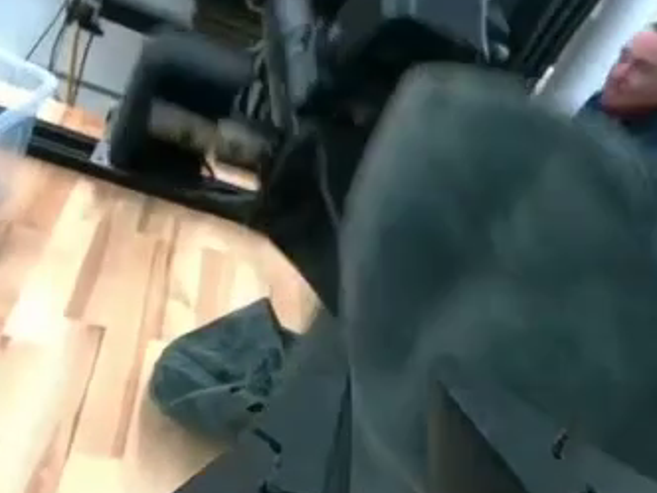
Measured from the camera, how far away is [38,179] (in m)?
0.70

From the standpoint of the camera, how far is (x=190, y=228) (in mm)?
746

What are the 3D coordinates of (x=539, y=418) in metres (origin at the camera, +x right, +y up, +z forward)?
(0.026, -0.021, 0.079)

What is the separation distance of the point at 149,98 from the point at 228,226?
0.57 m

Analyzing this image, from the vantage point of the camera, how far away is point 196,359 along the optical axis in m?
0.59

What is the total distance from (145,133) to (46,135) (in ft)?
1.97

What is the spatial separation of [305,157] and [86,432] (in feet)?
1.27

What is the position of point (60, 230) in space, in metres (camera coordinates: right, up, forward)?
(-0.272, 0.016, 0.653)

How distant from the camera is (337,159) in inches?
8.36

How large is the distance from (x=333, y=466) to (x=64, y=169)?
72.8cm

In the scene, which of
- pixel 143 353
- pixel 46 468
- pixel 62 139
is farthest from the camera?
pixel 62 139

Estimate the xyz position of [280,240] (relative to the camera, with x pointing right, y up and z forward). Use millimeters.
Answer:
(-18, 2, 234)

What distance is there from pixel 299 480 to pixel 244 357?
0.56 m

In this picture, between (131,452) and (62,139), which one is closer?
(131,452)

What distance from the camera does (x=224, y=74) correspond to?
213 millimetres

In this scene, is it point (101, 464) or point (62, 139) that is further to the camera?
point (62, 139)

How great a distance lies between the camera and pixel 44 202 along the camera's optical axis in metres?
0.67

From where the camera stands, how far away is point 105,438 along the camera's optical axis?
0.51m

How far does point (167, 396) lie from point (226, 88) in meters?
0.40

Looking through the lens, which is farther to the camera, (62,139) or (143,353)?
(62,139)

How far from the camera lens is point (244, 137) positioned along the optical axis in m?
0.22

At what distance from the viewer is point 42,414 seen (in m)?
0.50

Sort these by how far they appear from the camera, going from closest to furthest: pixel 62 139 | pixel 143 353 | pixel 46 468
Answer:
pixel 46 468
pixel 143 353
pixel 62 139
